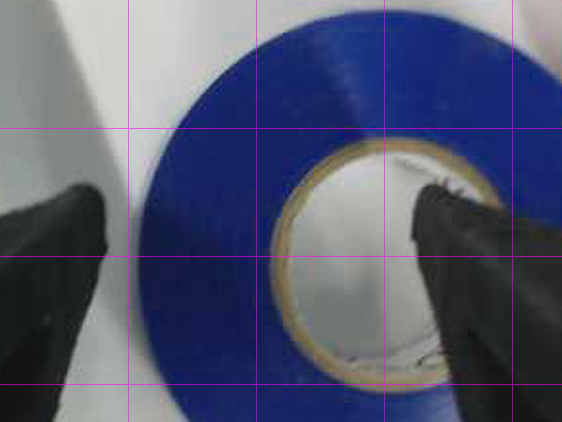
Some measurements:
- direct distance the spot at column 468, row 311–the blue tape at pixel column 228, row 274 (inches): 2.3
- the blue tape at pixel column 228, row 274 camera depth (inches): 7.4
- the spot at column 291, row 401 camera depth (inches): 7.4
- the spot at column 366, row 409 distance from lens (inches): 7.5
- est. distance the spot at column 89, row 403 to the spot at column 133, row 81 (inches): 2.0
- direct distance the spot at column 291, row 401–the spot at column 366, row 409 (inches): 0.5
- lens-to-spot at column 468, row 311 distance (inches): 5.3
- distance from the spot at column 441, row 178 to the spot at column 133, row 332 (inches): 2.1
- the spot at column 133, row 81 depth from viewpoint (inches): 7.7
